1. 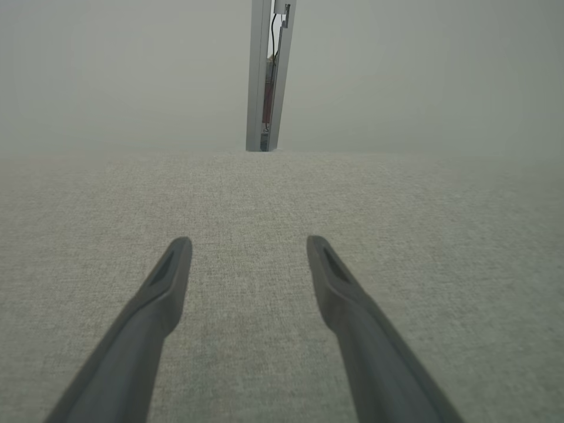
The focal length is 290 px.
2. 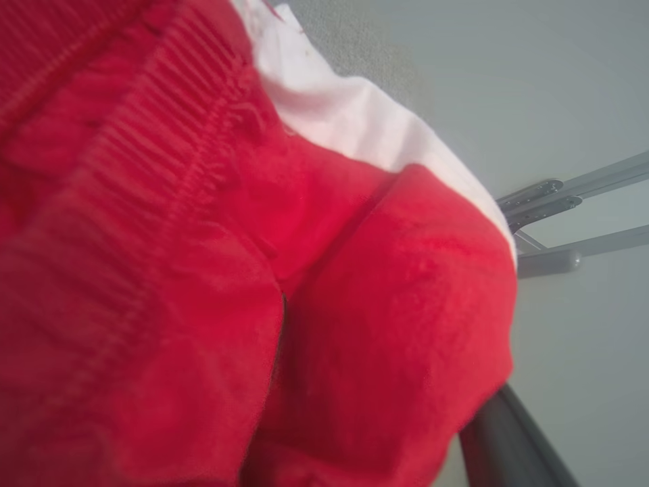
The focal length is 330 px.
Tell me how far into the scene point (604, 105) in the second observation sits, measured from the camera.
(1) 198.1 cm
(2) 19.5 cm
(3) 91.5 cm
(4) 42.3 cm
(4)

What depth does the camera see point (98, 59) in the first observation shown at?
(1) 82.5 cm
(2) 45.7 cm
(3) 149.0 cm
(2)

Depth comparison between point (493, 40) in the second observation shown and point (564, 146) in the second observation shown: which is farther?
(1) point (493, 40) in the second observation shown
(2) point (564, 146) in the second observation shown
(2)

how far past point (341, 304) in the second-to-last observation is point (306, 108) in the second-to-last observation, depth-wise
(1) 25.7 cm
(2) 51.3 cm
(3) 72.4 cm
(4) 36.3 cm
(2)

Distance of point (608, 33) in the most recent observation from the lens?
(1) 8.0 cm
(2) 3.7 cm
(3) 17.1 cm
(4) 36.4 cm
(4)

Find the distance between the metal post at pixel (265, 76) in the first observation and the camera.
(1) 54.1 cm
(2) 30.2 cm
(1)

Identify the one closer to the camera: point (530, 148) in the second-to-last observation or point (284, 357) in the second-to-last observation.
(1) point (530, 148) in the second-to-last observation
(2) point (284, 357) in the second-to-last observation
(2)

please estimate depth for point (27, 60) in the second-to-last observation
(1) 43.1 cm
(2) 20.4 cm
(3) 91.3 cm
(1)

